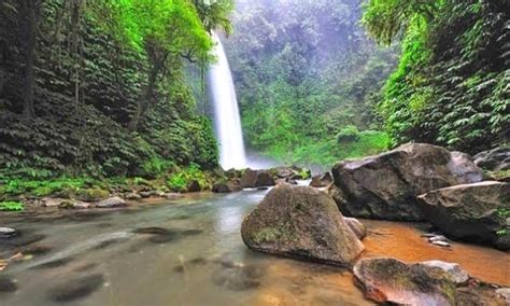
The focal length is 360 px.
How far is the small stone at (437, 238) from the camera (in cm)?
512.9
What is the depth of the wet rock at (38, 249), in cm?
482.0
